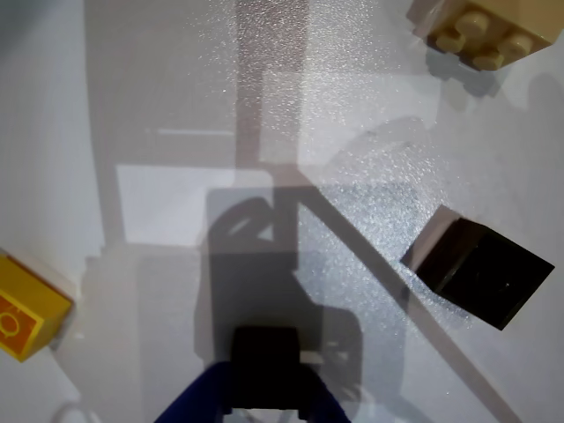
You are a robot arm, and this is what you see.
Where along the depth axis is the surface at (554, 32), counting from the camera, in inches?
1.7 in.

